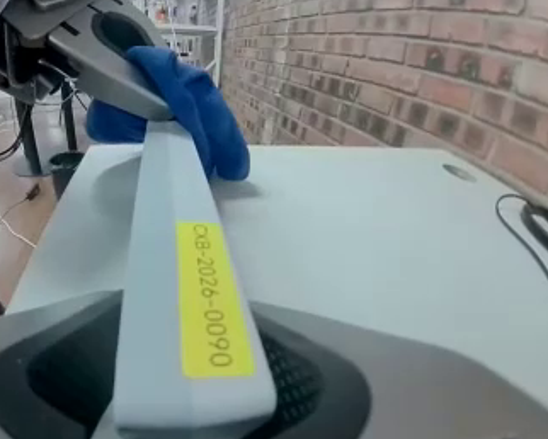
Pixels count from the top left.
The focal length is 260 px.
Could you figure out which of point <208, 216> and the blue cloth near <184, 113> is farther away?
The blue cloth near <184, 113>.
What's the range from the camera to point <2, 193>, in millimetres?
992 millimetres.
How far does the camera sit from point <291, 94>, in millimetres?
933 millimetres.
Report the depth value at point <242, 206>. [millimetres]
203 millimetres.
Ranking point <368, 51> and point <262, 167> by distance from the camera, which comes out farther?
Point <368, 51>.
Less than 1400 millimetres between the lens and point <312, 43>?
Yes.
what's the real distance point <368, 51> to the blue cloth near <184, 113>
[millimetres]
639 millimetres.
